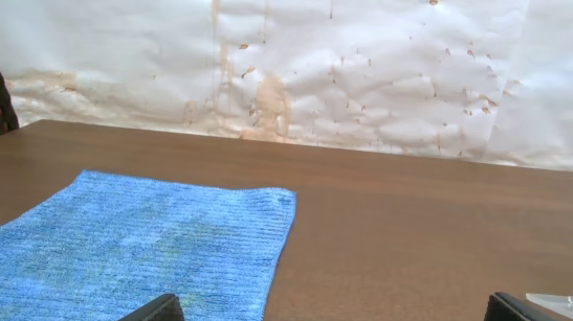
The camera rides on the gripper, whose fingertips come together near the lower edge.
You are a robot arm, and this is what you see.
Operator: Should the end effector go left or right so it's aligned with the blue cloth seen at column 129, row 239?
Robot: left
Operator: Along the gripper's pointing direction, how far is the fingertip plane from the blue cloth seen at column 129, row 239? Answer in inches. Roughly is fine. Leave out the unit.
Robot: 8
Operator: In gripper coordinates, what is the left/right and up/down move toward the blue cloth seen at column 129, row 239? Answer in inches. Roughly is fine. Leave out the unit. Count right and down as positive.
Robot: [-9, 5]
